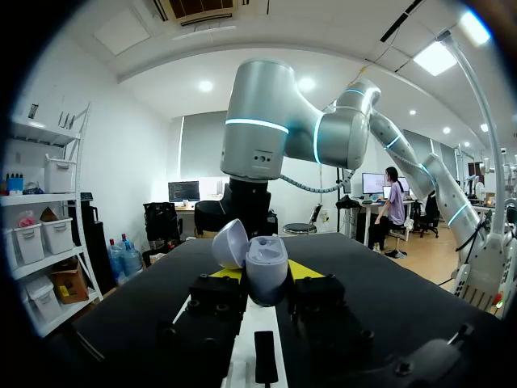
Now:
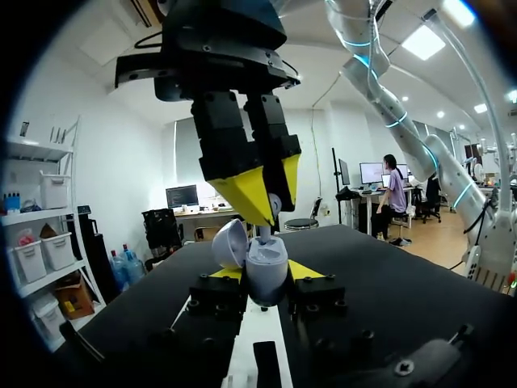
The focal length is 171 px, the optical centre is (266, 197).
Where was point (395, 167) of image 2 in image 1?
[396, 180]
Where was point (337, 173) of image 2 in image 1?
[339, 181]
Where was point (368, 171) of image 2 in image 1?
[370, 182]
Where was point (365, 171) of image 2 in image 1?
[367, 181]
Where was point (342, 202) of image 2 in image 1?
[342, 210]
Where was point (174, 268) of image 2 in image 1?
[177, 262]
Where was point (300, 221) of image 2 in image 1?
[299, 225]
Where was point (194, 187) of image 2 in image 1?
[196, 183]
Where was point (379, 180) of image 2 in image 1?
[380, 191]
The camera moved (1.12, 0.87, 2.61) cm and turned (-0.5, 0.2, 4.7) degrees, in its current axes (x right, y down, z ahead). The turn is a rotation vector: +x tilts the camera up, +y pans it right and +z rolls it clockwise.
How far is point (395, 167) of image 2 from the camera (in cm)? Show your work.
Same point in image 1: (396, 180)
Lens distortion: too large to triangulate
Depth ≈ 165.2 cm
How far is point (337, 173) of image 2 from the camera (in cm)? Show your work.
Same point in image 1: (339, 181)
Lens distortion: too large to triangulate
Depth ≈ 228.9 cm
